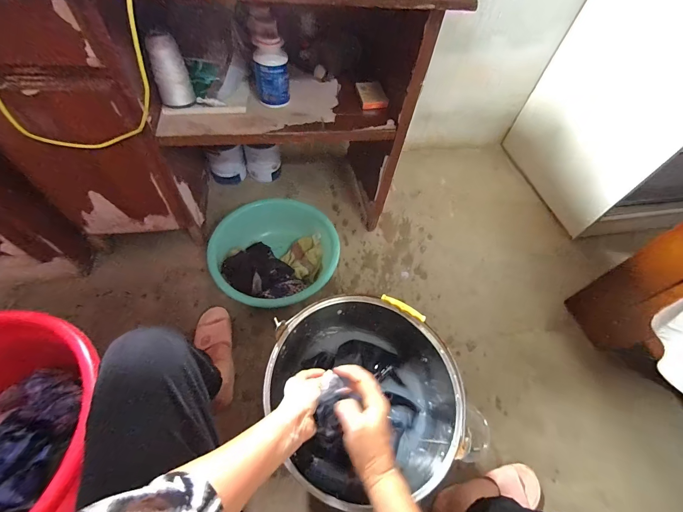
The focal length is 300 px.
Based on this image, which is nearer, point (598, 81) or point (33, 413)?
point (33, 413)

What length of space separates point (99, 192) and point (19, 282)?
37.8 cm

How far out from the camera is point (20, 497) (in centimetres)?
45.2

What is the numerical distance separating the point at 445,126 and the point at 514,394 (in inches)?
38.28

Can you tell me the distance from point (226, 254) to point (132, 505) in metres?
0.64

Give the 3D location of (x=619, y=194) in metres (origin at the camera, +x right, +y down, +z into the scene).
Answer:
(0.832, -0.183, 0.898)

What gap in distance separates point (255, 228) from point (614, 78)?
46.72 inches

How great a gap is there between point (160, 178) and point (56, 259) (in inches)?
15.87

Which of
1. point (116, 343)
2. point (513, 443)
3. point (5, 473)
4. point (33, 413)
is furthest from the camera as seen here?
point (513, 443)

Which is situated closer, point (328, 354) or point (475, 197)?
point (328, 354)

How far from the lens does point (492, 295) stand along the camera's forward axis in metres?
0.93

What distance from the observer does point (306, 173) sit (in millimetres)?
1181

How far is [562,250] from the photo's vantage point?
105.9cm

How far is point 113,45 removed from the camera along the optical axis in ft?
1.61

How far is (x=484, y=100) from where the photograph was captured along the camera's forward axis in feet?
3.80

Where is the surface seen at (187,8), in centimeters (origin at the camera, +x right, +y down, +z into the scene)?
(-29.8, -48.0, 58.2)

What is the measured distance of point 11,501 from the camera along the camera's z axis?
1.460 feet

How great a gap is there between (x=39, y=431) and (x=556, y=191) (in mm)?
1546

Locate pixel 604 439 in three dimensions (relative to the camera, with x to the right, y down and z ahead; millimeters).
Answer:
(659, 460, 750)

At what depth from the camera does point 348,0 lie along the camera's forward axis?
0.47 m

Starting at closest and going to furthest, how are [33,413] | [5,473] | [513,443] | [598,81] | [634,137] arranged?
[5,473], [33,413], [513,443], [634,137], [598,81]

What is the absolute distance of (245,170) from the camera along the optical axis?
3.596 ft

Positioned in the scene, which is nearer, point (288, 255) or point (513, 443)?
point (513, 443)
